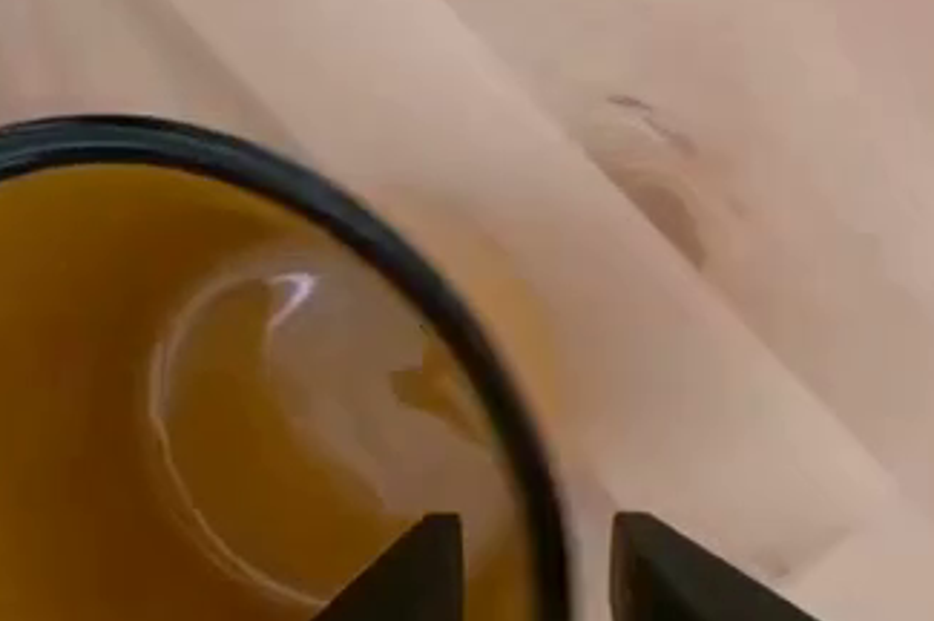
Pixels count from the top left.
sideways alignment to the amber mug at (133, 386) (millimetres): 73 to the left
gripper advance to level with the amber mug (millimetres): 70
